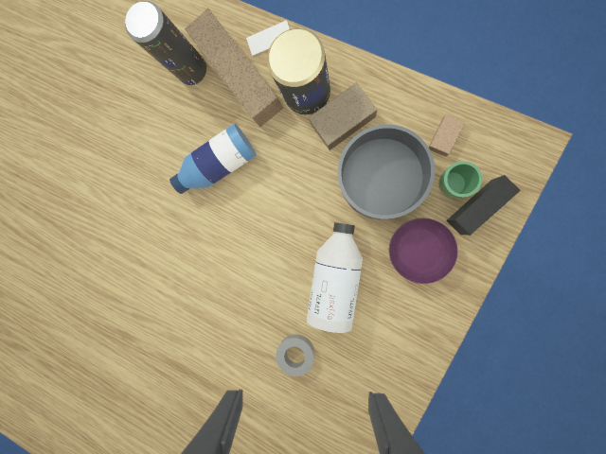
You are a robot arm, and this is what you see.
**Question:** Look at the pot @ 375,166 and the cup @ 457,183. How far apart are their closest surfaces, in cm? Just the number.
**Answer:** 1.4

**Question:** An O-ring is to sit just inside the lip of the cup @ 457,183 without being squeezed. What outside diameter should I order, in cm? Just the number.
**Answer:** 4.0

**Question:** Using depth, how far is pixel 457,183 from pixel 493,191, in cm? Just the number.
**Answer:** 5.5

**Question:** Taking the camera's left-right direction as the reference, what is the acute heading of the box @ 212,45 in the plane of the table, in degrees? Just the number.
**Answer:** 53

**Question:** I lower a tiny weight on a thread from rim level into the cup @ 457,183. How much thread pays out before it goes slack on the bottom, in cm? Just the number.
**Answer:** 4.4

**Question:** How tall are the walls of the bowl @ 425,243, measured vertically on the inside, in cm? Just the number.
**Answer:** 2.2

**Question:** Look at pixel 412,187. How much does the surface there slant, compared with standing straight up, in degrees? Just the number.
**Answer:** 90

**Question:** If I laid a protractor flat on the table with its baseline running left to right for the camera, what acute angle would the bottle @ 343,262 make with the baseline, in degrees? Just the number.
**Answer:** 81

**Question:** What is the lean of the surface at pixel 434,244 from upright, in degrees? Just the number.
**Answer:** 90

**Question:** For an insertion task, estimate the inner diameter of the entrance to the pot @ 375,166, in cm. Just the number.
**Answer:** 11.8

